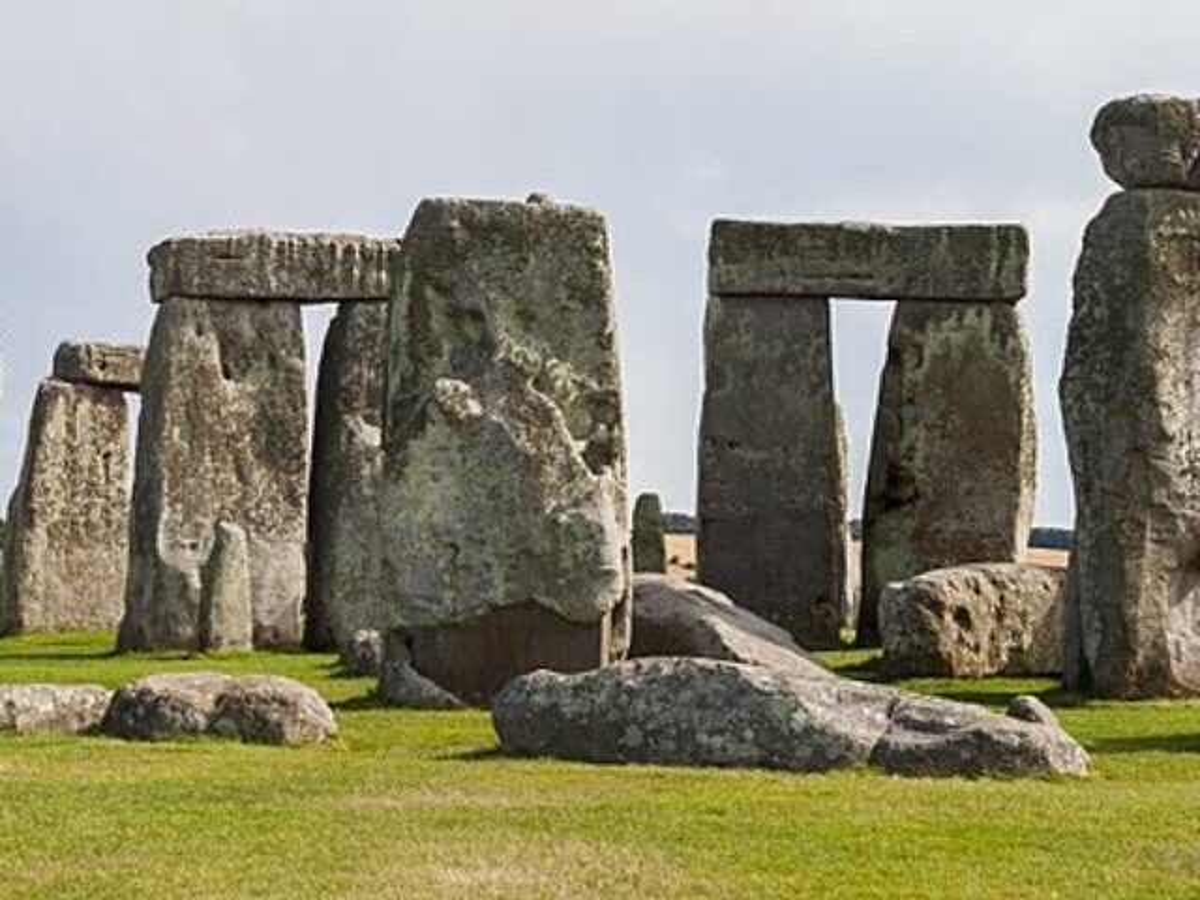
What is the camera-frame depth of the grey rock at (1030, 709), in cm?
1571.9
